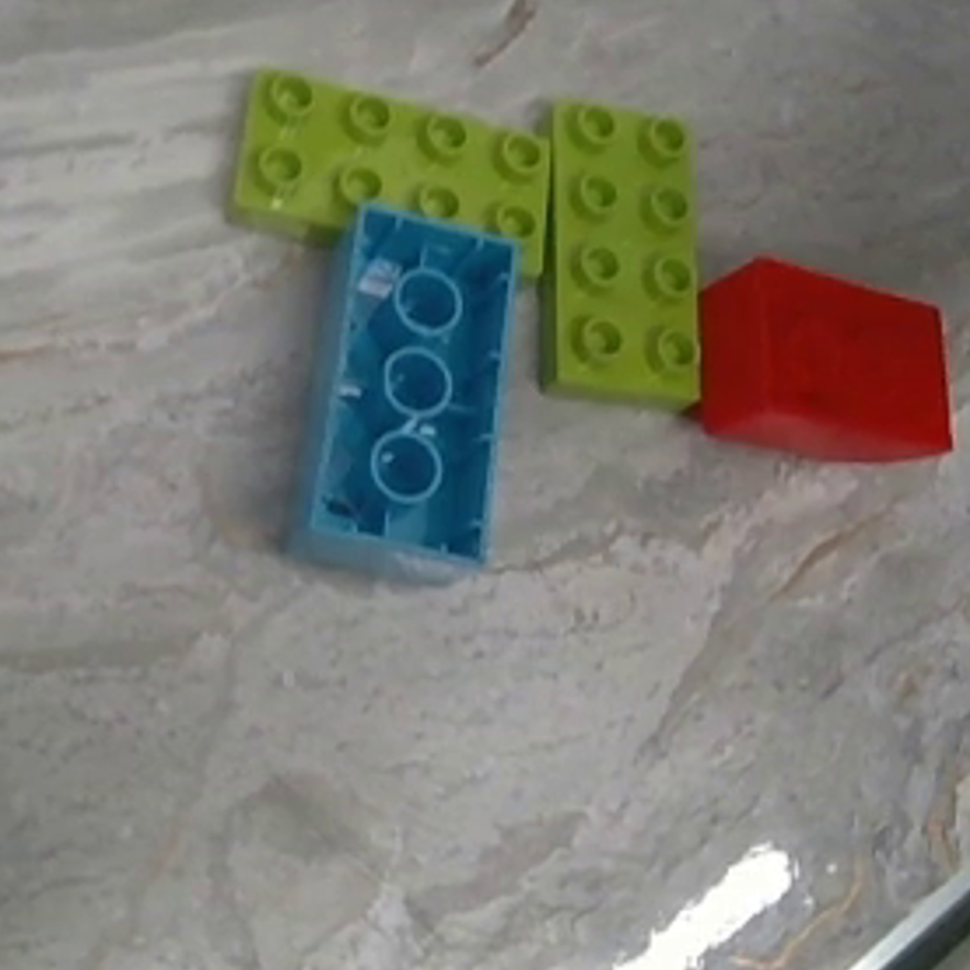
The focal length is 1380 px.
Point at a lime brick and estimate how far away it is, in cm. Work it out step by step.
Location: (323, 145)
Endpoints: (242, 142), (545, 213)
Size in the image = √((545 - 242)² + (213 - 142)²) = 311 px
True size ≈ 6.3 cm
Depth = focal length · true size / size in the image = 1380 · 6.3 / 311 = 28.0 cm
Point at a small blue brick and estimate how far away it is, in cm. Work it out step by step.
Location: (400, 432)
Endpoints: (385, 571), (438, 222)
Size in the image = √((438 - 385)² + (571 - 222)²) = 353 px
True size ≈ 6.7 cm
Depth = focal length · true size / size in the image = 1380 · 6.7 / 353 = 26.2 cm
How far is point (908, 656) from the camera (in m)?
0.280
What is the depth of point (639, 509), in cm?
27.5
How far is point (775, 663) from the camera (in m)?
0.272
